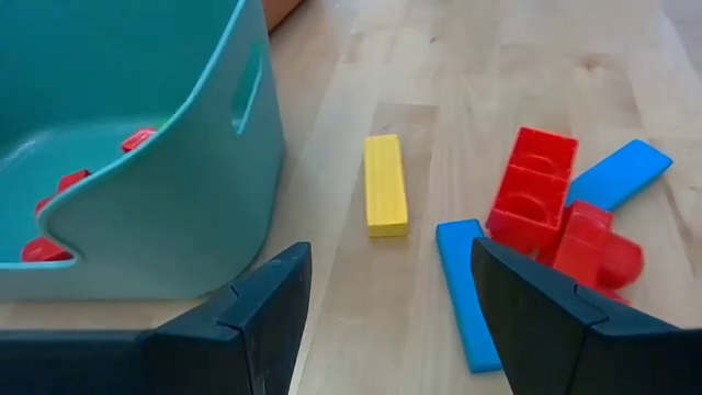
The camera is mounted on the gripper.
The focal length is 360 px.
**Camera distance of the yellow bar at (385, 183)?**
Approximately 220 mm.

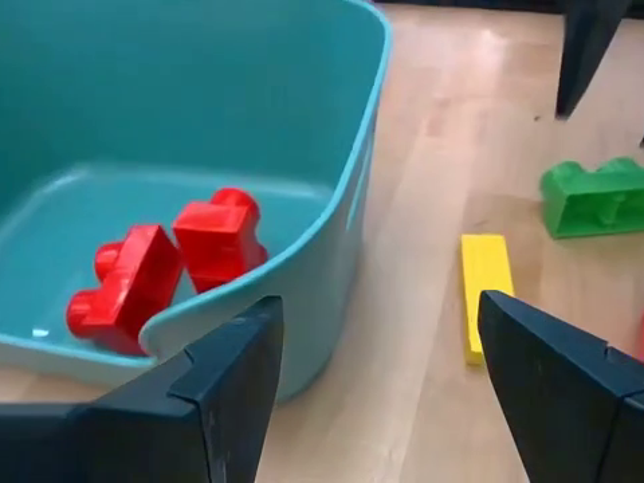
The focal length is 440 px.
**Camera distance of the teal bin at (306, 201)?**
Approximately 282 mm.

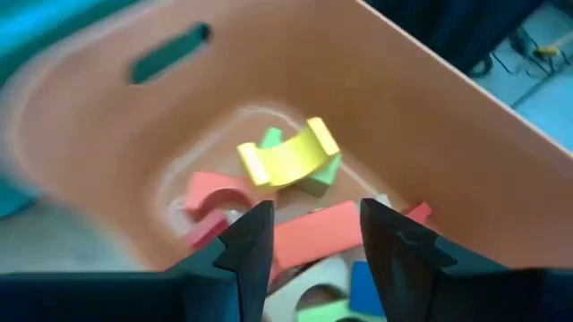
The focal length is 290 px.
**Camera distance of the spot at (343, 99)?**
Approximately 213 mm.

